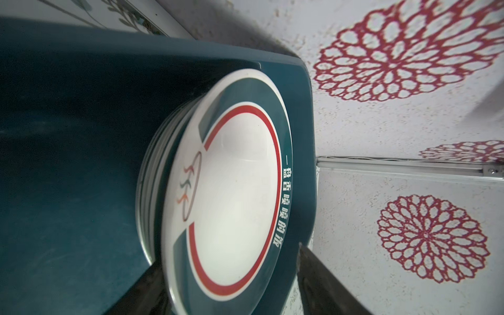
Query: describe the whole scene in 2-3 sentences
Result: A stack of round plates with dark green and red rims sits in a dark teal container, and the top one has a white centre and white characters on its rim. To the right is a white surface with red flower-like patterns. Two dark, blurry gripper fingers show at the bottom edge.
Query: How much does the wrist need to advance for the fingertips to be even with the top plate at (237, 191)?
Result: 6.1 centimeters.
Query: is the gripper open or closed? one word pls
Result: open
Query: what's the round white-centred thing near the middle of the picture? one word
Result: plate
